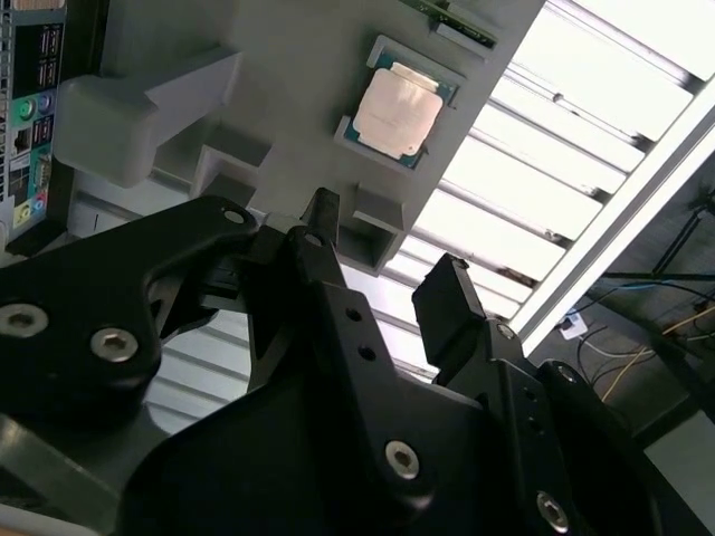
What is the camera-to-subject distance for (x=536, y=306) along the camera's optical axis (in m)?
0.347

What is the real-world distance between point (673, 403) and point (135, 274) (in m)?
1.931

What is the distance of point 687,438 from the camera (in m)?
1.514

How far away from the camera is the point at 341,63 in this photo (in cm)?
25.5

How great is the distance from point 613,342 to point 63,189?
153.8cm

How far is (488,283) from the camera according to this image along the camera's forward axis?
33.8 centimetres

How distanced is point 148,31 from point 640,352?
63.88 inches

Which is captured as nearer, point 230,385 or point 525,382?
point 525,382

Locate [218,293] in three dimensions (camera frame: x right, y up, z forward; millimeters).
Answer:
(-32, -6, 103)

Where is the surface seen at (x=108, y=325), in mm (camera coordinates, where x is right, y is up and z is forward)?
(-37, -9, 66)

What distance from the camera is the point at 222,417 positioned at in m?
0.066

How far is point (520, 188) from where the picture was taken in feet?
0.975

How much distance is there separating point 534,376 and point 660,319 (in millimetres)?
1519

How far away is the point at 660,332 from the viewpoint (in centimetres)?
135.6

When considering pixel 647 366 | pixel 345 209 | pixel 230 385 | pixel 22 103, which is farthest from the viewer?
pixel 647 366

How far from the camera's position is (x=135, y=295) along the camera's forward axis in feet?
0.239

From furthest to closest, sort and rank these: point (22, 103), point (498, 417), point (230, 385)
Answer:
point (230, 385) > point (22, 103) > point (498, 417)

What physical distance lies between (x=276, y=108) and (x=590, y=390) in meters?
0.231

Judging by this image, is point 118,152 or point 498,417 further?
point 118,152

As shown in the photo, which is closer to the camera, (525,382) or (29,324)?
(29,324)

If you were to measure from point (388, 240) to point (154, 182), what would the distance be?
0.549ft

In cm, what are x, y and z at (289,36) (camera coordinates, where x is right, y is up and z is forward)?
(-3.7, 13.0, 24.9)

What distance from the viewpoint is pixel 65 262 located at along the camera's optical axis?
72mm
